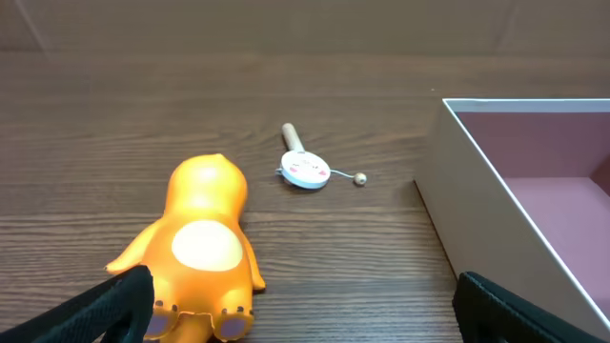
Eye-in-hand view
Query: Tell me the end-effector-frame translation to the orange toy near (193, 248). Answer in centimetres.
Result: left 6.0, then down 3.8, then forward 6.0
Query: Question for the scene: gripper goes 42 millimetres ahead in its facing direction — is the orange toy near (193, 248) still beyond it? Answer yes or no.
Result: Yes.
